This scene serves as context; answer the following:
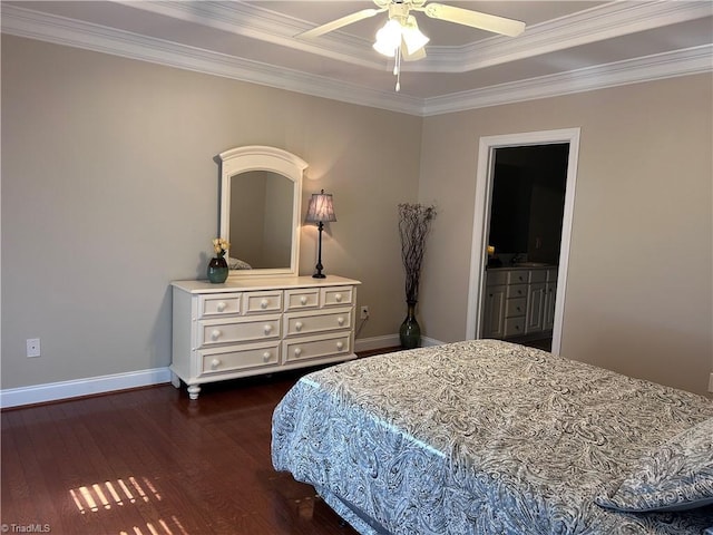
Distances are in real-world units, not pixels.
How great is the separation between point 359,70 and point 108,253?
7.56 ft

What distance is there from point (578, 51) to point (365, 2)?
4.70 feet

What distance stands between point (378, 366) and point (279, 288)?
5.11 feet

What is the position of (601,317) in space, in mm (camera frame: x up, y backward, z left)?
(-365, -3768, -1798)

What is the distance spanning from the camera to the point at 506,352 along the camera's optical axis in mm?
2799

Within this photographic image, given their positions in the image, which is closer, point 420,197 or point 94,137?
point 94,137

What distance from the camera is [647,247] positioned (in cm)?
349

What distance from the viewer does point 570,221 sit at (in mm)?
3932

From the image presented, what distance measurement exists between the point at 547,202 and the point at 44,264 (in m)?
5.32

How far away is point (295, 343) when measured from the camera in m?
4.00

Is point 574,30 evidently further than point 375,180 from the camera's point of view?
No

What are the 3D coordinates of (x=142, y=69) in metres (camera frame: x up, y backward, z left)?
(1.36, -3.51, 1.47)

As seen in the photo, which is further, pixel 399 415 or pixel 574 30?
pixel 574 30

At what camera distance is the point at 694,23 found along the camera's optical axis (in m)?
2.79

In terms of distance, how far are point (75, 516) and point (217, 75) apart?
117 inches

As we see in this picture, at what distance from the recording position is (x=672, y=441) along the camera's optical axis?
1.61 meters

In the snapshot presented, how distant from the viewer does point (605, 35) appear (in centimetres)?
308

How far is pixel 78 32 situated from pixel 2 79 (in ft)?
1.76

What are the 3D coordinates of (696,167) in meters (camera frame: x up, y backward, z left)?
(0.63, -3.25, -2.16)

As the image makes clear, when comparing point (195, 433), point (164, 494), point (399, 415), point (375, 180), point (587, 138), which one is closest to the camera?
point (399, 415)

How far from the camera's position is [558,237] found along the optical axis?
20.9 ft

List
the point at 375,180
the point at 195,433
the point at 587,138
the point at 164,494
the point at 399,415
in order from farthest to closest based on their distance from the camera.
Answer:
the point at 375,180
the point at 587,138
the point at 195,433
the point at 164,494
the point at 399,415

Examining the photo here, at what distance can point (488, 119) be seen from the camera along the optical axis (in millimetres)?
4508
